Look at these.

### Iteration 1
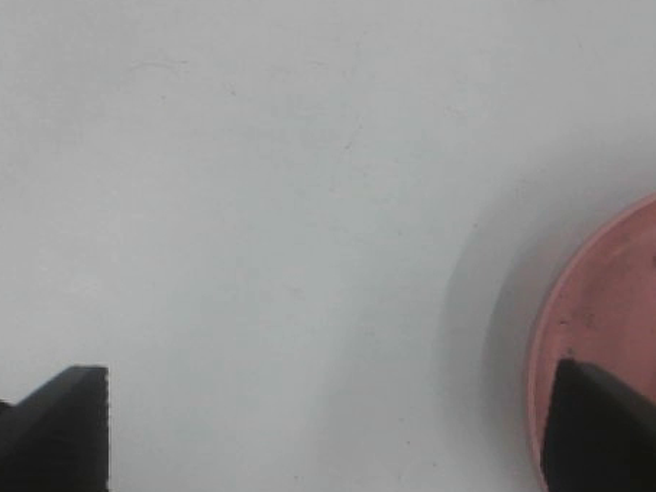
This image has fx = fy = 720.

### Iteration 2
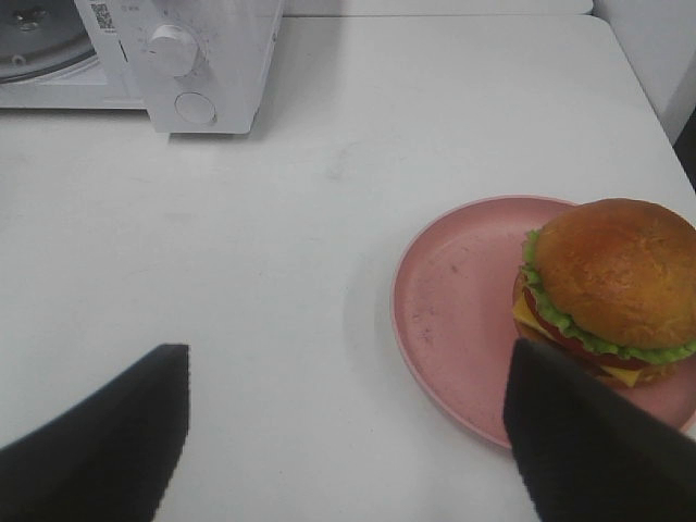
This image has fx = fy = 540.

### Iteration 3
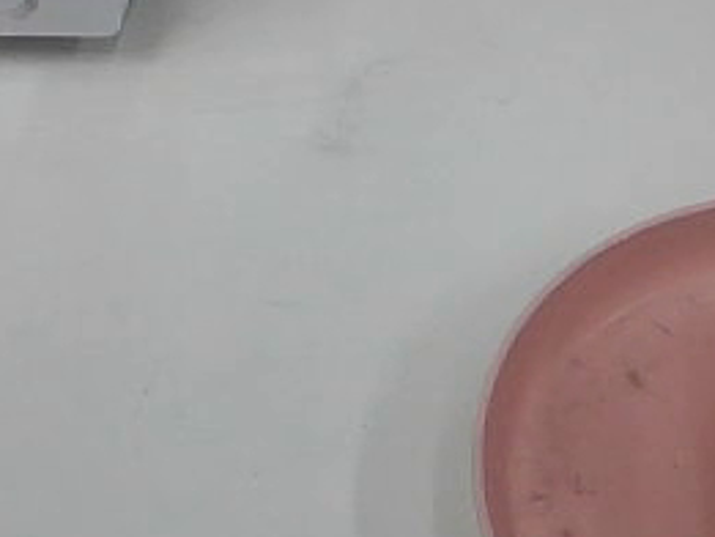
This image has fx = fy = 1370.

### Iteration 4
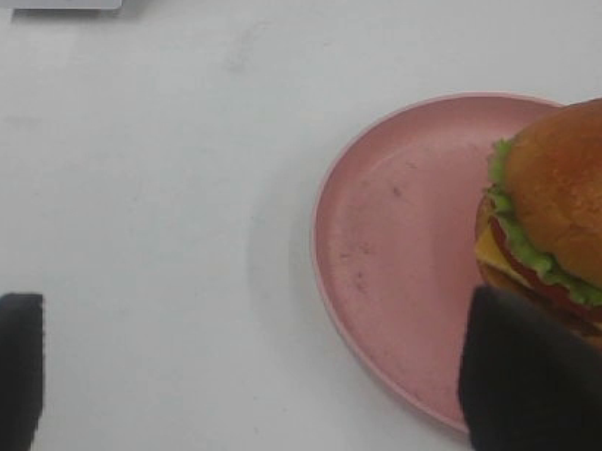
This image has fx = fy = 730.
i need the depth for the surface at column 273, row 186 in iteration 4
433 mm
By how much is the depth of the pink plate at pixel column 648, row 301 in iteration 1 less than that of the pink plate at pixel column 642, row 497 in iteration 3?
57 mm
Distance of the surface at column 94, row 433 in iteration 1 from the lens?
111 mm
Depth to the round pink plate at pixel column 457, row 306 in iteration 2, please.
398 mm
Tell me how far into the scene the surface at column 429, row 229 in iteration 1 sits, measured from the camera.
337 mm
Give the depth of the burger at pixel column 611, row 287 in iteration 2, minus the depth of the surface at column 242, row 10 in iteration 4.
-219 mm
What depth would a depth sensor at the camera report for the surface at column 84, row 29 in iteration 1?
336 mm
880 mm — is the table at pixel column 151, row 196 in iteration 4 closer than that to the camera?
yep
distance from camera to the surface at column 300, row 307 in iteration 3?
451 mm
